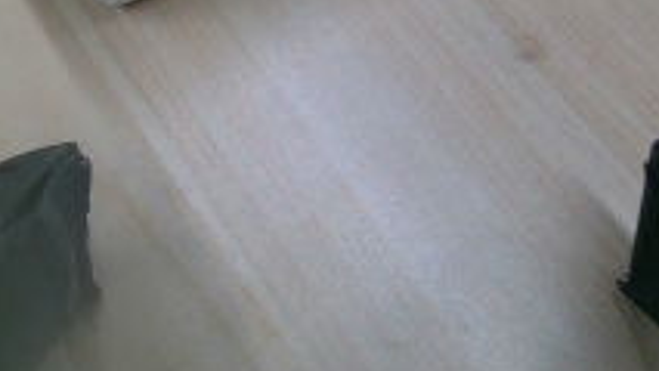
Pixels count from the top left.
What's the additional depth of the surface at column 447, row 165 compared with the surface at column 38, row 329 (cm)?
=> about 3.5 cm
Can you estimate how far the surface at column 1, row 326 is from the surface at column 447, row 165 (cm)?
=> about 7.0 cm
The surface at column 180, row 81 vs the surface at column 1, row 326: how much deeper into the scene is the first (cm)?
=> about 4.9 cm
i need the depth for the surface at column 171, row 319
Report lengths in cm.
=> about 9.9 cm
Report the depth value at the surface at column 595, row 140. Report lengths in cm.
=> about 11.3 cm
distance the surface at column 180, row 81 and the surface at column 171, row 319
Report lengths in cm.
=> about 4.2 cm
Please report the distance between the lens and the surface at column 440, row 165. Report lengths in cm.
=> about 11.1 cm
